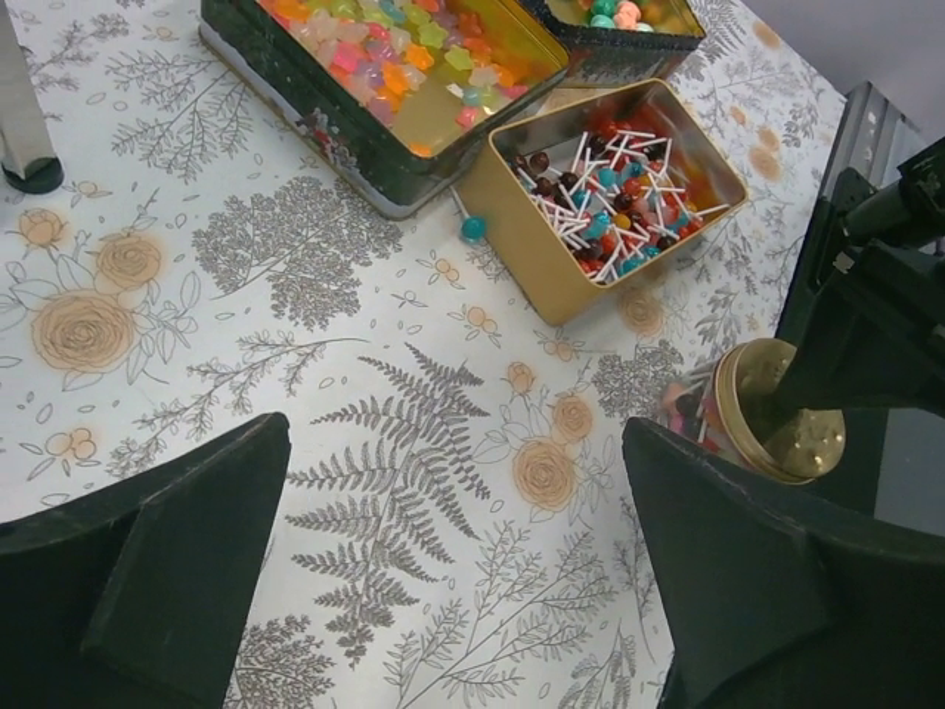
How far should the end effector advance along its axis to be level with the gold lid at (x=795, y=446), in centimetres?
8.3 centimetres
